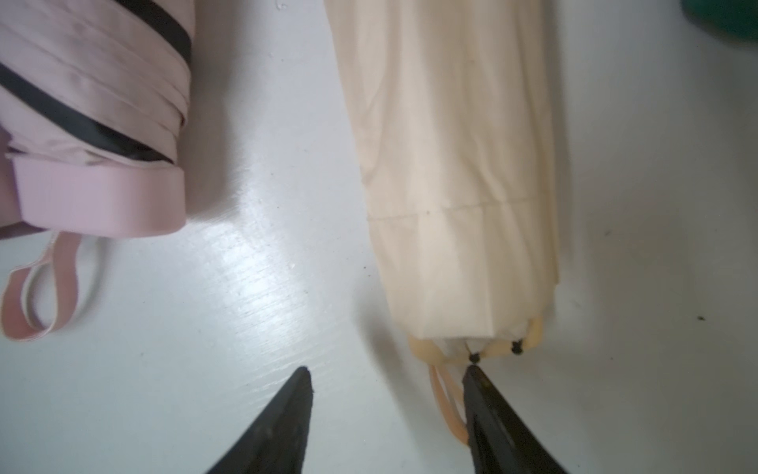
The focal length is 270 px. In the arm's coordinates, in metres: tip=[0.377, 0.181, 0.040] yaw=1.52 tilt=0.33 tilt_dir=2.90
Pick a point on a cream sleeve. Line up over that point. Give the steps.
Cream sleeve: pixel (451, 164)
Where the gripper would land: (382, 335)
Offset right in the image ≈ 0.016 m
Offset up in the image ≈ 0.070 m
Image right, in the arm's axes = (cos(yaw), sin(yaw)) = (cos(1.52), sin(1.52)) = (0.051, 0.999)
Image up, in the arm's axes = (-sin(yaw), cos(yaw)) = (-0.999, 0.051)
Move = offset right × image right + offset up × image up = 0.016 × (0.051, 0.999) + 0.070 × (-0.999, 0.051) = (-0.069, 0.020) m
Goal = tip + move = (0.377, 0.181) + (-0.069, 0.020) = (0.308, 0.201) m
Distance to move = √((-0.069)² + 0.020²) = 0.072 m
Lined up to begin with (within 0.02 m)? 0.072 ≥ 0.02, so no
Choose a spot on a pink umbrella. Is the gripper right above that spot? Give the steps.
Pink umbrella: pixel (94, 103)
Where the gripper would land: (382, 335)
Offset right in the image ≈ -0.089 m
Offset up in the image ≈ 0.088 m
Image right, in the arm's axes = (cos(yaw), sin(yaw)) = (cos(1.52), sin(1.52)) = (0.051, 0.999)
Image up, in the arm's axes = (-sin(yaw), cos(yaw)) = (-0.999, 0.051)
Move = offset right × image right + offset up × image up = -0.089 × (0.051, 0.999) + 0.088 × (-0.999, 0.051) = (-0.092, -0.084) m
Goal = tip + move = (0.377, 0.181) + (-0.092, -0.084) = (0.285, 0.097) m
Distance to move = √((-0.092)² + (-0.084)²) = 0.125 m
Lined up (within 0.02 m)? 0.125 ≥ 0.02, so no
